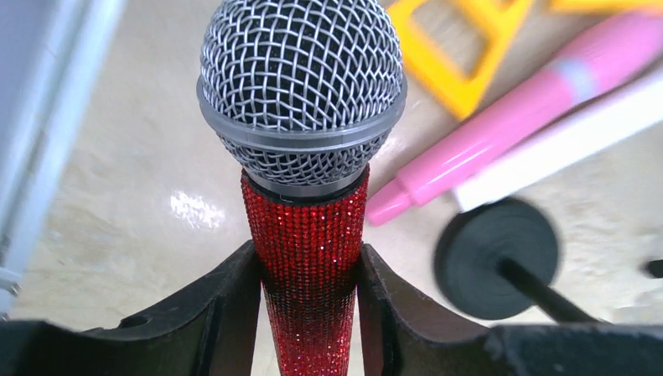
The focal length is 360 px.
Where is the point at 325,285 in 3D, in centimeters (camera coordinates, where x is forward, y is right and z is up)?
(11.3, -0.2, -3.1)

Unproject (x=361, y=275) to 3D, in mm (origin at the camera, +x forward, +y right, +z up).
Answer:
(112, 9, -27)

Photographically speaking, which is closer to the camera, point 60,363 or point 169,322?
point 60,363

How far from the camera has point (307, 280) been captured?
109 millimetres

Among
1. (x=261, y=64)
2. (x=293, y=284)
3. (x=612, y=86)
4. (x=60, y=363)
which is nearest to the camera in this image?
(x=60, y=363)

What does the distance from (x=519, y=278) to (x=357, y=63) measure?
0.845ft

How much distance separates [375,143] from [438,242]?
238mm

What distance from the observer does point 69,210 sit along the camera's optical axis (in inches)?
10.27

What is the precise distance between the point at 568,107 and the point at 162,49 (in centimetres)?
28.9

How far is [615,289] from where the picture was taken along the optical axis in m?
0.340

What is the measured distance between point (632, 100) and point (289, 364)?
0.969 ft

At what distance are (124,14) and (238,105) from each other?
0.745 ft

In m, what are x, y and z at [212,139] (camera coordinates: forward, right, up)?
(0.262, -0.087, 0.035)

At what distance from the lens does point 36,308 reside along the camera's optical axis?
27.5 centimetres

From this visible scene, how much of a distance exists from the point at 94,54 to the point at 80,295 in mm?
182

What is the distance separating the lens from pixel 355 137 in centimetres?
7.5

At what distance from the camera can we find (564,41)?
0.911 feet

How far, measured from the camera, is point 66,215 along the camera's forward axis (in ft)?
0.857

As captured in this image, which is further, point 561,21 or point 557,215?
point 557,215

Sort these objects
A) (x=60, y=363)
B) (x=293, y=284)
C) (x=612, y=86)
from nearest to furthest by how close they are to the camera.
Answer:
(x=60, y=363)
(x=293, y=284)
(x=612, y=86)

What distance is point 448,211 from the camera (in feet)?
0.979

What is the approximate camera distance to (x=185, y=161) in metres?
0.263

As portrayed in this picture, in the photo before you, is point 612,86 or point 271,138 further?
point 612,86
